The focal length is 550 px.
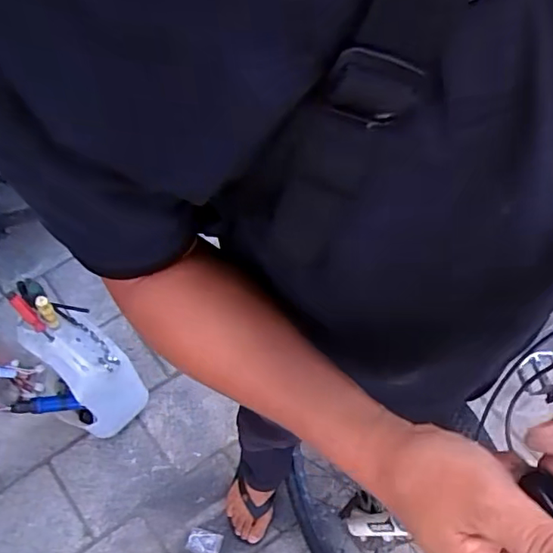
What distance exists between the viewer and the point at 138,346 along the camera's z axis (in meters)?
1.45

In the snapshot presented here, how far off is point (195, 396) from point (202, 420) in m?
0.07

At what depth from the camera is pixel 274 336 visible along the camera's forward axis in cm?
37.6

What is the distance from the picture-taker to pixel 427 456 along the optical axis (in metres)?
0.28

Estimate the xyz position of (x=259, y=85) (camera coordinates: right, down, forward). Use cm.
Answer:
(-0.7, -6.5, 22.4)

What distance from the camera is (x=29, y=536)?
1174 millimetres

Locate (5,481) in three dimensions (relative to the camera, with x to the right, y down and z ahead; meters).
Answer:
(-0.676, 0.518, 1.267)

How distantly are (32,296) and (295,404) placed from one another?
901 millimetres

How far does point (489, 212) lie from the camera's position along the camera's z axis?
287 millimetres

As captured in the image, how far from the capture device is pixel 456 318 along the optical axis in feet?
1.13

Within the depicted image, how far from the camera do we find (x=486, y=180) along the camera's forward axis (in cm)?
27.1

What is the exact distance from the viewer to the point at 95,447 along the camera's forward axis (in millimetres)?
1304

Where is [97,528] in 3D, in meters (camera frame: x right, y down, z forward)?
(-0.427, 0.606, 1.194)

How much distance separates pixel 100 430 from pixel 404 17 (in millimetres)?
1228

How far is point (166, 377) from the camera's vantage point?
140.5 cm

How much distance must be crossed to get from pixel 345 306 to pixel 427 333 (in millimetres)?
57
